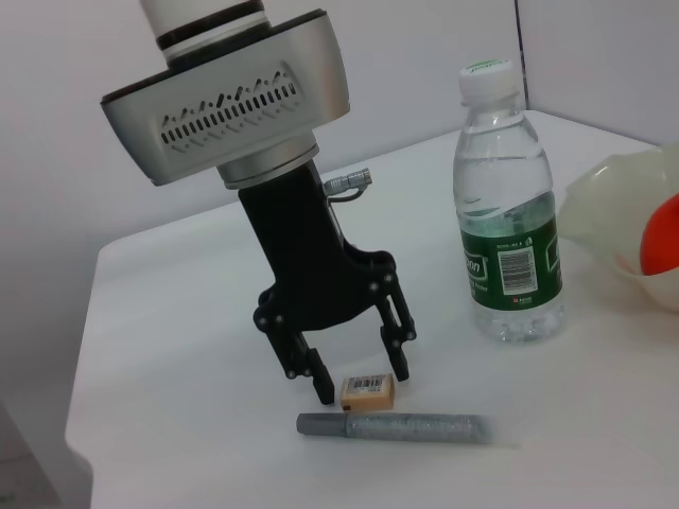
From where the picture was taken, the point at x=314, y=336 is about 19.4 in away.
The point at x=274, y=434 sits deeper in the scene than the point at x=261, y=128, by 4.9 in.
Measured from the camera, the point at x=237, y=286 is 23.7 in away.
